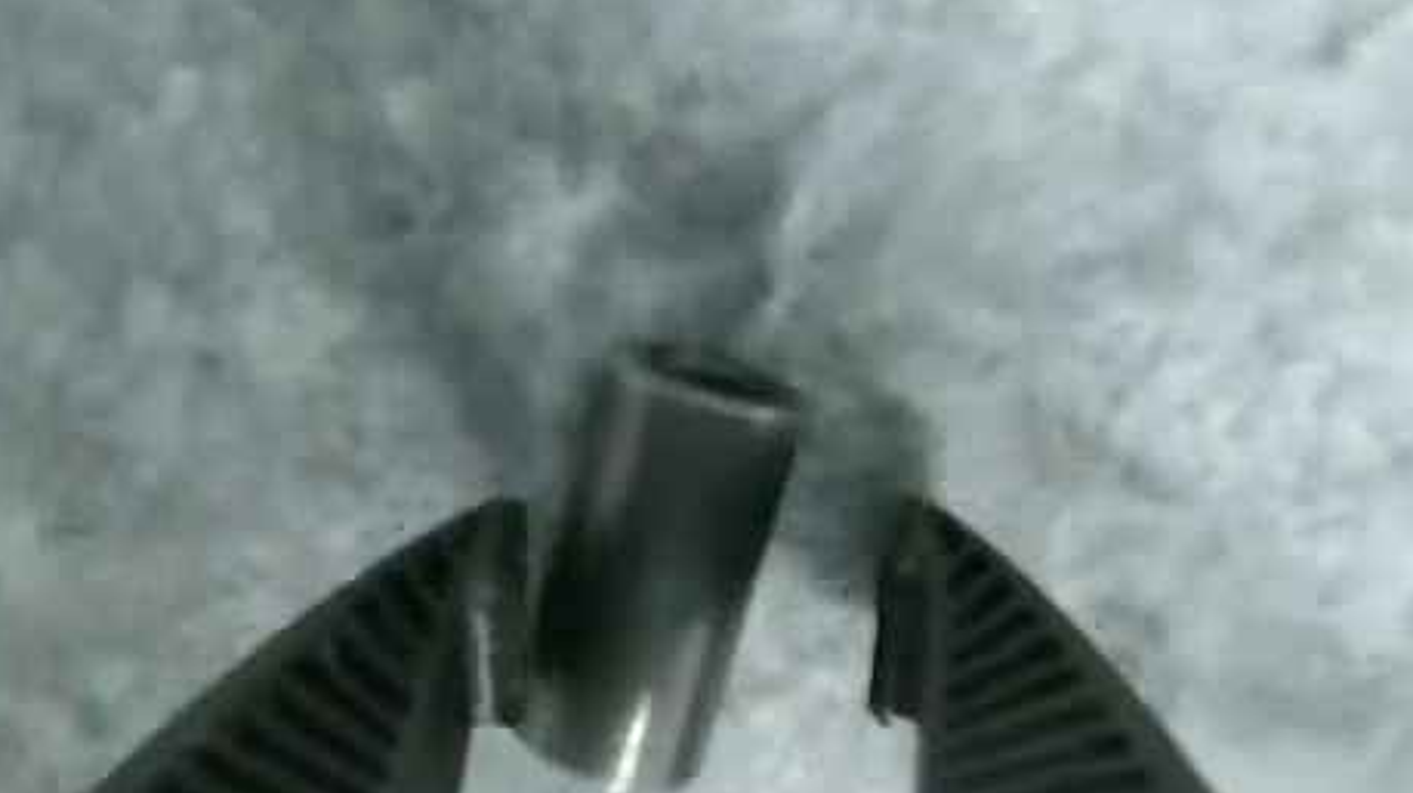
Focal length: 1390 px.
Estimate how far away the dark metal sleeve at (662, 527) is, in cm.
12.4
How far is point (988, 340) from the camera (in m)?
0.125
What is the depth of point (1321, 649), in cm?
12.3
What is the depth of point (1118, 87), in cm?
12.1
